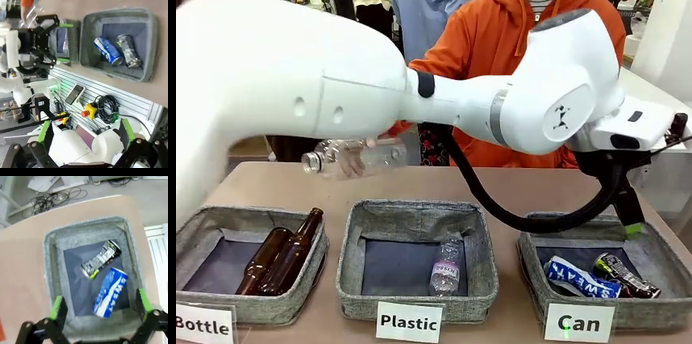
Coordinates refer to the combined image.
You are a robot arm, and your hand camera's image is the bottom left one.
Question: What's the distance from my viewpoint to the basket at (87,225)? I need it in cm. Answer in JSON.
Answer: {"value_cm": 32.8}

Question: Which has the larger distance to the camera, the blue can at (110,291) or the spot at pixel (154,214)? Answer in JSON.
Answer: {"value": "spot at pixel (154,214)"}

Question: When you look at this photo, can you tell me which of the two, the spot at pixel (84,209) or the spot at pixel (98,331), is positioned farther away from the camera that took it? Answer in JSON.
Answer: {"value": "spot at pixel (84,209)"}

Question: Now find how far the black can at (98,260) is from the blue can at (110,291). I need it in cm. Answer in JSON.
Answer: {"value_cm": 8.3}

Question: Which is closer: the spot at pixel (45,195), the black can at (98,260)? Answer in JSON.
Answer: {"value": "black can at (98,260)"}

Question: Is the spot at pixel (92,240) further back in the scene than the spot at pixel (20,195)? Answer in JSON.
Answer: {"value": false}

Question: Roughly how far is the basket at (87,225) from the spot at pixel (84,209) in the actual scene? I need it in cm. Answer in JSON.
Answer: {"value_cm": 10.4}

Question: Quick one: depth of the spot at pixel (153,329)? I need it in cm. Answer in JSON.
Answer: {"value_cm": 7.0}

